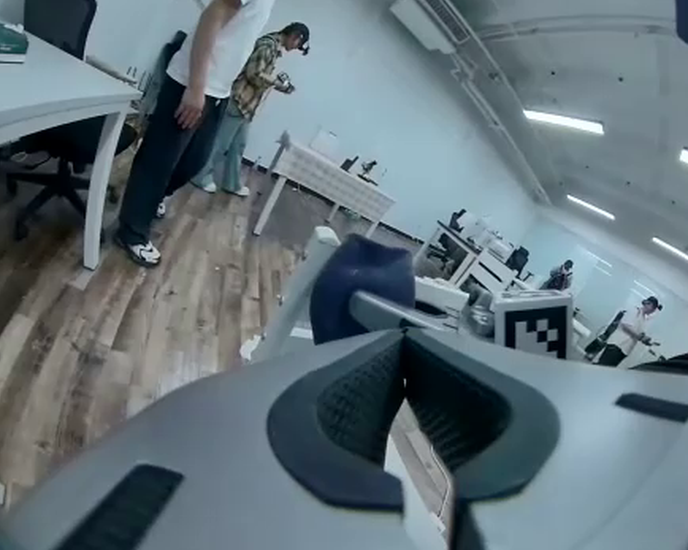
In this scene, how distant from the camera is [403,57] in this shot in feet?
7.92

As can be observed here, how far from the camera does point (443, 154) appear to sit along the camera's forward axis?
3.52 m

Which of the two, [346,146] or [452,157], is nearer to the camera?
[346,146]

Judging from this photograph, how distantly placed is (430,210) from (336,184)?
3008mm

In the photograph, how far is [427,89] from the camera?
9.094 ft

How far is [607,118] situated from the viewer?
1603mm

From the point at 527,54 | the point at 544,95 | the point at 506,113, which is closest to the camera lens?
the point at 527,54

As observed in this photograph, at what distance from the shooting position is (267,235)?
75.83 inches

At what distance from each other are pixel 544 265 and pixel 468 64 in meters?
4.61

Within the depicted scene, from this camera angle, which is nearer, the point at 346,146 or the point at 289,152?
the point at 289,152

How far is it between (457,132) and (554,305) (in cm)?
440.8

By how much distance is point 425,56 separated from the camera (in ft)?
7.96

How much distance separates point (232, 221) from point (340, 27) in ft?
8.93

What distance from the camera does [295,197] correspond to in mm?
3010

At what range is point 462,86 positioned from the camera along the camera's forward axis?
2.54m

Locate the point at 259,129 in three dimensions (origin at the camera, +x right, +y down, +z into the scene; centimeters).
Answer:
(-116.8, -177.5, 270.3)

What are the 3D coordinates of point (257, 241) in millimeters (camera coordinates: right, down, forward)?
(-644, -228, 1788)

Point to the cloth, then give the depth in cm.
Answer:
(363, 287), 21.7 cm
